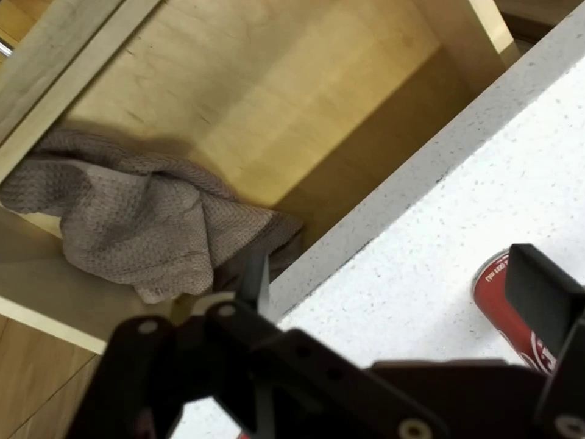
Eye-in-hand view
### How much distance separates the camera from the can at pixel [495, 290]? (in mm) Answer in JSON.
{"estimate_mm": 278}

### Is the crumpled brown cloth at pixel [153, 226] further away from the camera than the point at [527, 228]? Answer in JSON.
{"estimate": true}

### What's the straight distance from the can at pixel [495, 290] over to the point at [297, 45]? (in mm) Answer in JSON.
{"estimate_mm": 224}

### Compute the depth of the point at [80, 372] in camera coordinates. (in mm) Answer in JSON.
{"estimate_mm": 509}

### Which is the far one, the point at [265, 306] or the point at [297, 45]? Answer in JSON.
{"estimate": "point at [297, 45]"}

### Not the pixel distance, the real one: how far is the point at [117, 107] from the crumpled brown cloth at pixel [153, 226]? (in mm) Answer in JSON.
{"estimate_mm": 94}

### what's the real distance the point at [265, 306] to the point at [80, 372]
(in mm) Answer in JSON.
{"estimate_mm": 458}

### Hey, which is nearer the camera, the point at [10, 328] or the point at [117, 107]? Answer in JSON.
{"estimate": "point at [117, 107]"}

